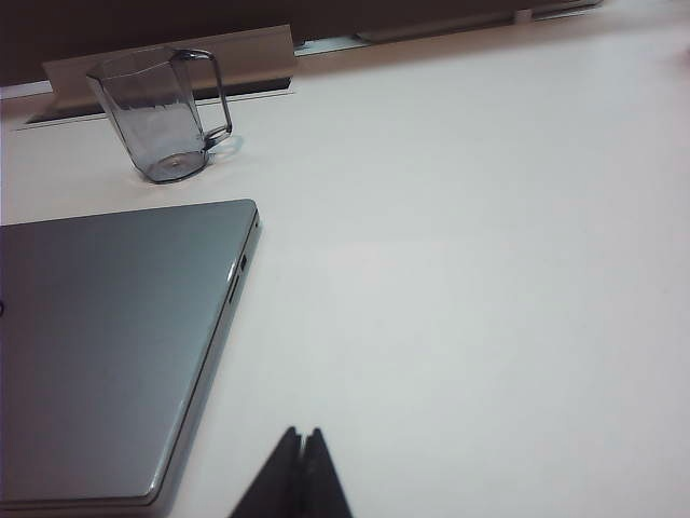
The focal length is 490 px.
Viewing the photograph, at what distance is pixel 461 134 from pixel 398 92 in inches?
5.47

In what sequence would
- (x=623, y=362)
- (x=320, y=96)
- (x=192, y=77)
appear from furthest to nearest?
(x=192, y=77), (x=320, y=96), (x=623, y=362)

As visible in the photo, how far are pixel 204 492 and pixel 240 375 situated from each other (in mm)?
64

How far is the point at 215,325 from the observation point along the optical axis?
27.3 cm

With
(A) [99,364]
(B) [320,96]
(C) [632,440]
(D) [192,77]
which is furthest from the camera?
(D) [192,77]

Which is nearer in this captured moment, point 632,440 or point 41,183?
point 632,440

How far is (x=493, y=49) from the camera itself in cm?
62.6

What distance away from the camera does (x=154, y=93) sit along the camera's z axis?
0.416m

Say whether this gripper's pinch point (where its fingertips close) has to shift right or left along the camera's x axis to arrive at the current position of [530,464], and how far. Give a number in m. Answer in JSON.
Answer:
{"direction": "right", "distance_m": 0.083}

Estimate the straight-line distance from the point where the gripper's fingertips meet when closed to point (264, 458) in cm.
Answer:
14.3

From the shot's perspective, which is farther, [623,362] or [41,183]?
[41,183]

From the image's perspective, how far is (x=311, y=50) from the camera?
741 mm

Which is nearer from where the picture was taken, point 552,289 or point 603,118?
point 552,289

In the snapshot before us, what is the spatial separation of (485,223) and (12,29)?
76.9cm

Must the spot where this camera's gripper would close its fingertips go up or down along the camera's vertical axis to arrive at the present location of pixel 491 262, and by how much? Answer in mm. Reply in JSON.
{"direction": "up", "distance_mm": 34}

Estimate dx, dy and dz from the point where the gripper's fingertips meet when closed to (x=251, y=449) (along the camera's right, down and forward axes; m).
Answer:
(-0.037, 0.052, 0.133)

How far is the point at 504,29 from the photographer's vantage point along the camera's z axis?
27.03 inches

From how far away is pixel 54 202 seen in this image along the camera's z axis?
0.470 meters

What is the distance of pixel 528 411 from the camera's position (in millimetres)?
223

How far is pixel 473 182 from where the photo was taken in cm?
38.3

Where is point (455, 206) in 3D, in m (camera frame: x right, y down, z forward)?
(0.077, -0.037, 0.361)

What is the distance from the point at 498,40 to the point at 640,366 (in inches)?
21.27

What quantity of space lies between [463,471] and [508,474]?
0.018 m

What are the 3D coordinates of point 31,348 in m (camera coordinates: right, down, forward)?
(-0.180, 0.051, 0.278)

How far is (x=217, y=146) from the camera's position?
518mm

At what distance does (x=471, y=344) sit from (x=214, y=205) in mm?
221

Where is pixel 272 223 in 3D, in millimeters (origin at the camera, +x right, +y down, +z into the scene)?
(-61, -26, 381)
